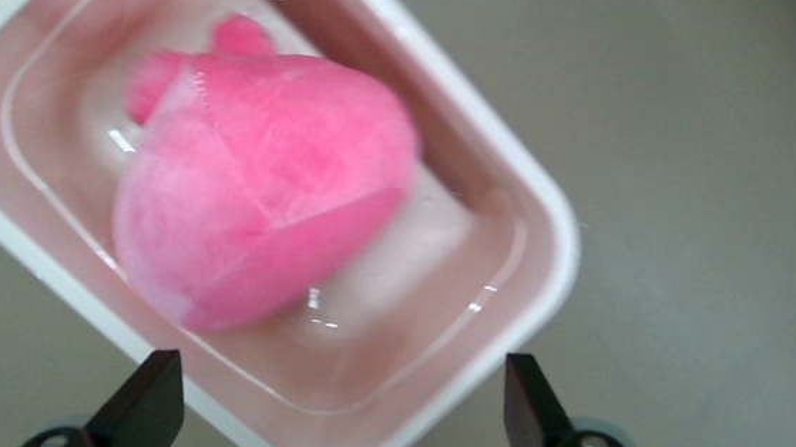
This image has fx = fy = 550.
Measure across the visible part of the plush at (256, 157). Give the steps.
True size ≈ 15.7 cm
Endpoints: (177, 323), (306, 55)
Apparent size = √((306 - 177)² + (323 - 55)²) = 297 px
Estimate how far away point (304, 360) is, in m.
0.443
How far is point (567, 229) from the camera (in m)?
0.322
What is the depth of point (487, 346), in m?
0.322
